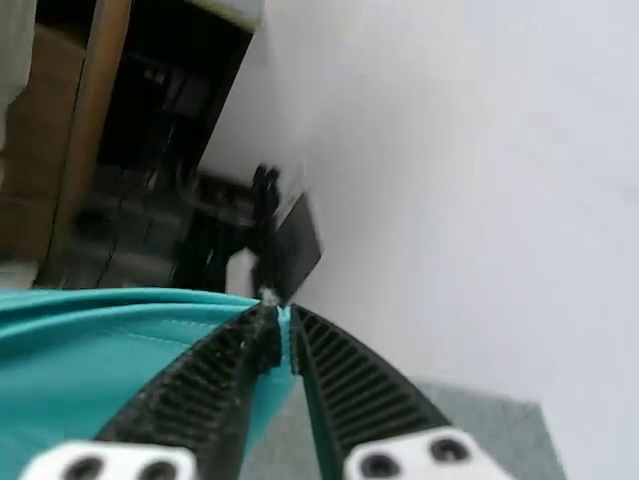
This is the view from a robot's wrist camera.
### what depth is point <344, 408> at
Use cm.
Looks like 8.8 cm.

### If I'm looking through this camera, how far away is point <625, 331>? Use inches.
Maybe 16.0 in.

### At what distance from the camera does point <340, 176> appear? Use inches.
Roughly 37.9 in from the viewpoint.

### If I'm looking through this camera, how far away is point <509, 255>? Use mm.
I'd say 534 mm.

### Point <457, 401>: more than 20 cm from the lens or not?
yes

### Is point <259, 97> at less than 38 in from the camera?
no

